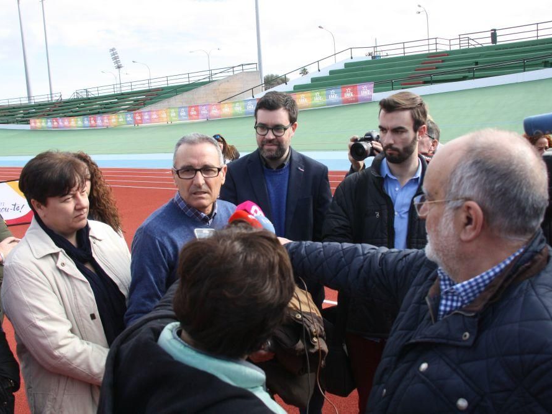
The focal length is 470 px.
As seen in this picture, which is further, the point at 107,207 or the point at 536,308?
the point at 107,207

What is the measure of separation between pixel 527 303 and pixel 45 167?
186 cm

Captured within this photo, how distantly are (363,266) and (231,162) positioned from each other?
148cm

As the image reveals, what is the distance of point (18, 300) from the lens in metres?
1.87

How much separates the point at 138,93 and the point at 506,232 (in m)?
36.6

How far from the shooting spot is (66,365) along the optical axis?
6.16 ft

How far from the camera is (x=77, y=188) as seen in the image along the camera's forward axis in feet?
6.81

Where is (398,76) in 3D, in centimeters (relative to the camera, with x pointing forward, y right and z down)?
(2292, 599, -638)

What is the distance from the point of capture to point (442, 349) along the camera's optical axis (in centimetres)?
117

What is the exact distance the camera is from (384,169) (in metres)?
2.46

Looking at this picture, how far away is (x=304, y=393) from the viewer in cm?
163

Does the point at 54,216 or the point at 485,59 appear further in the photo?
the point at 485,59

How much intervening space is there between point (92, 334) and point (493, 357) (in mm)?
1572

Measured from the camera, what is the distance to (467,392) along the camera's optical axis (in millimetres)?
1072

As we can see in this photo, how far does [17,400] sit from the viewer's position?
351cm

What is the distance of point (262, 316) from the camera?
1.10 meters

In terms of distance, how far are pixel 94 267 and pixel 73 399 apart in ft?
1.78

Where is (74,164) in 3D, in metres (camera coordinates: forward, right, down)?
(2.09, -0.88, -0.19)

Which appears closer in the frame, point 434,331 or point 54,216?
point 434,331

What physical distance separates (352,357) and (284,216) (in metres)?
0.94

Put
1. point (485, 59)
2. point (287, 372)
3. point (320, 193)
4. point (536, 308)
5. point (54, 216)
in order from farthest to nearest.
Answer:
1. point (485, 59)
2. point (320, 193)
3. point (54, 216)
4. point (287, 372)
5. point (536, 308)

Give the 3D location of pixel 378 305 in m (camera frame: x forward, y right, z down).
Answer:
(2.24, 0.49, 0.47)

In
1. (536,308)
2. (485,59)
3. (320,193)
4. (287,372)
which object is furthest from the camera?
(485,59)
